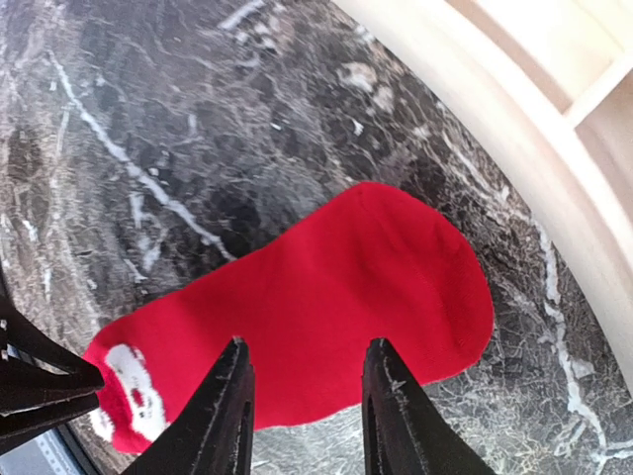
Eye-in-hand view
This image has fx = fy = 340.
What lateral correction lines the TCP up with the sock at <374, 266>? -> From here, 2.3 cm right.
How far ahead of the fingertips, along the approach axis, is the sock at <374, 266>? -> Around 4.7 cm forward.
